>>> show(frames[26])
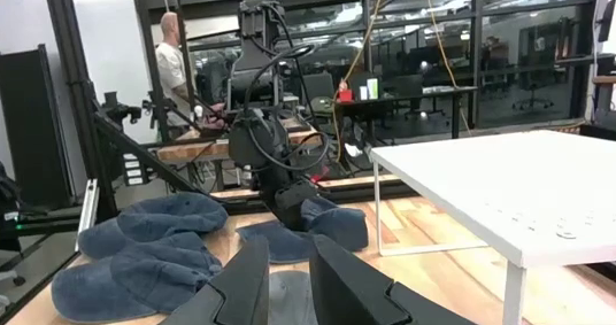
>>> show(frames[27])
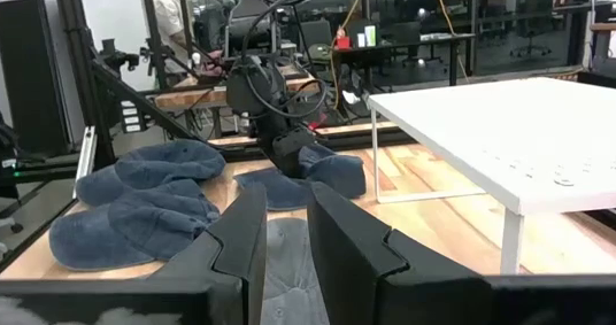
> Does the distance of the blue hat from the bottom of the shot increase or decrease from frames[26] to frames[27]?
increase
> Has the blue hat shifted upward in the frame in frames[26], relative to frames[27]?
no
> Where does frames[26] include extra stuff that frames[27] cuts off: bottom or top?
top
